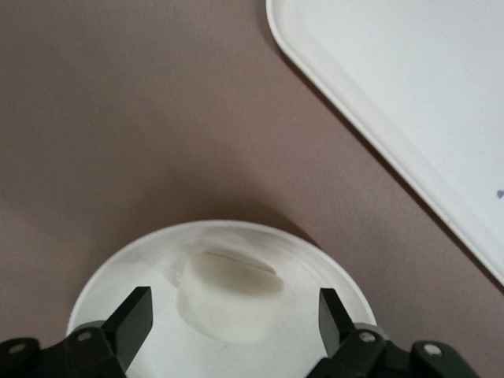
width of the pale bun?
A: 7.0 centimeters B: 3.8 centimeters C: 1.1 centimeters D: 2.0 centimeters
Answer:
A
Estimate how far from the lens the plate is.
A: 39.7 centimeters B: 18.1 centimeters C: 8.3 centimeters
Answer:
B
